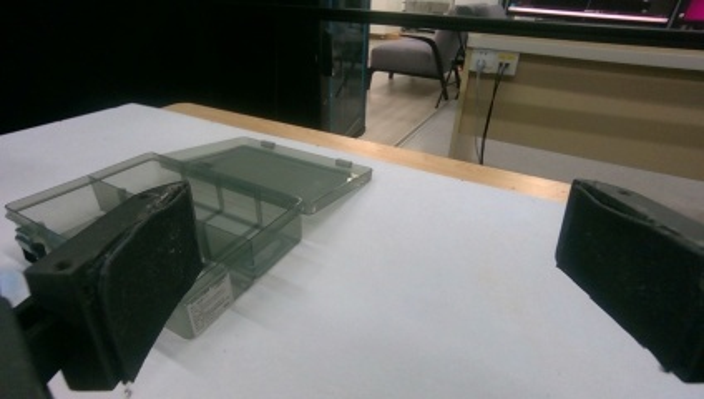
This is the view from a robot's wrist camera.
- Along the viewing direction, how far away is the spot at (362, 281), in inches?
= 10.9
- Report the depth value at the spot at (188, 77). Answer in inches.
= 43.3
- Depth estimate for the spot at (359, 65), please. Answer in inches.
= 80.1
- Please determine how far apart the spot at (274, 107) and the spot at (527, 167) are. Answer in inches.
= 46.2
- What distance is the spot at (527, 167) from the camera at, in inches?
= 65.9
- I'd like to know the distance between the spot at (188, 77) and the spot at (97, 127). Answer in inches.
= 23.1
